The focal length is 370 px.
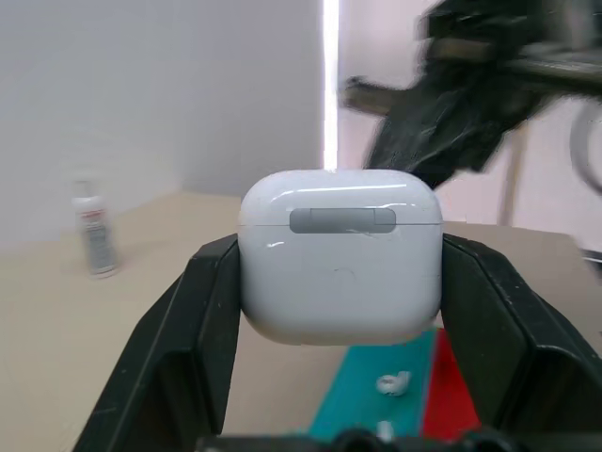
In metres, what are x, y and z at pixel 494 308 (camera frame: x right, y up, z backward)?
(0.035, -0.015, -0.067)

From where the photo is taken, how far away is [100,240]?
18.71 inches

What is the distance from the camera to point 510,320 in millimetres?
63

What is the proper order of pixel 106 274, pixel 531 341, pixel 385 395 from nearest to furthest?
pixel 531 341 → pixel 385 395 → pixel 106 274

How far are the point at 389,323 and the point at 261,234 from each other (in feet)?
0.123

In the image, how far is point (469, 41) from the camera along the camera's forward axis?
0.122m

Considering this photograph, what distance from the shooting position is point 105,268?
0.481 meters

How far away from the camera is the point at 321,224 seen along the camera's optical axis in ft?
0.285

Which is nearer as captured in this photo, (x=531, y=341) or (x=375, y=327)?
(x=531, y=341)

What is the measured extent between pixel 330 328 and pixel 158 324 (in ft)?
0.141

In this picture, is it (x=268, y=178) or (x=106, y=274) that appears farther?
(x=106, y=274)

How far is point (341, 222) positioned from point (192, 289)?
37 mm

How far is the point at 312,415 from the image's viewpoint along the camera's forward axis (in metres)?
0.264

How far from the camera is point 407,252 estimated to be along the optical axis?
87 mm

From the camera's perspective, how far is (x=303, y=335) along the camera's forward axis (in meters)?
0.092

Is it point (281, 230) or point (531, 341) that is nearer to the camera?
point (531, 341)

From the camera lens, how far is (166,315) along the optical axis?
0.065 metres

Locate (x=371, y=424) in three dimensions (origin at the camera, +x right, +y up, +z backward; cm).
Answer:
(4.8, -13.8, -25.6)

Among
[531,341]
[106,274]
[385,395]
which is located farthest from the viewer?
[106,274]

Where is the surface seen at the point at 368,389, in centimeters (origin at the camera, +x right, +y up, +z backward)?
(5.2, -12.8, -28.8)
